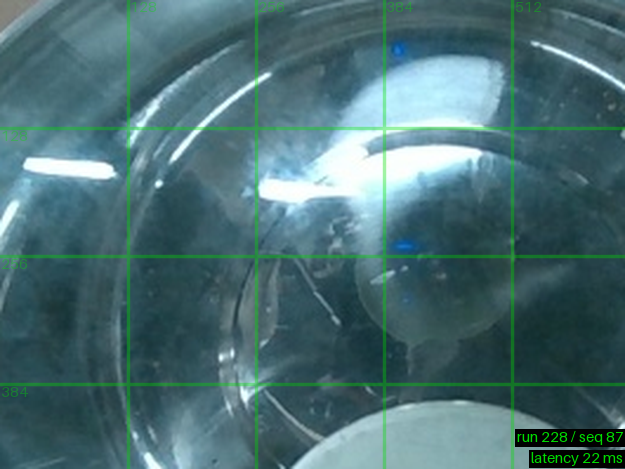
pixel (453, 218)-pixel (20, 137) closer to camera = Pixel (20, 137).
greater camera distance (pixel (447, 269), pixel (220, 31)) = Pixel (447, 269).
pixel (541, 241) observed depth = 24 cm.
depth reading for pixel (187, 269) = 25 cm.
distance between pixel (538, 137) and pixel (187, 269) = 10 cm.
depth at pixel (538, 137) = 23 cm.
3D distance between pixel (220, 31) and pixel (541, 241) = 10 cm.
